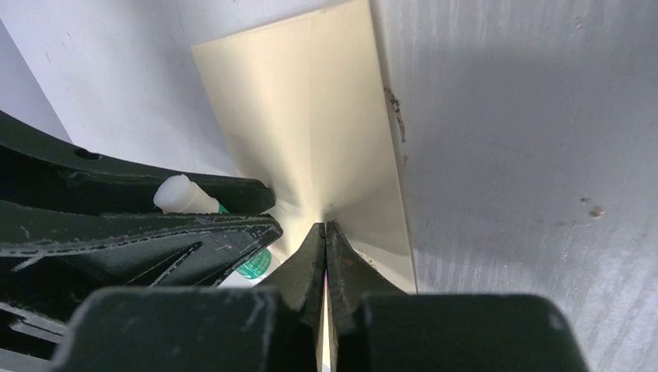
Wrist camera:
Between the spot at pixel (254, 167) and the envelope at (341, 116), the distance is 7.5 centimetres.
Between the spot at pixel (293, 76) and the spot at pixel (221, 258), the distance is 8.5 centimetres.
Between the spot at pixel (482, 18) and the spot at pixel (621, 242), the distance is 6.3 centimetres.
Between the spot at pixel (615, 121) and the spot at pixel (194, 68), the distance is 17.2 centimetres.
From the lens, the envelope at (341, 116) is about 11.9 centimetres away.
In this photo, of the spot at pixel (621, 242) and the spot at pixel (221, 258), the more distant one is the spot at pixel (221, 258).
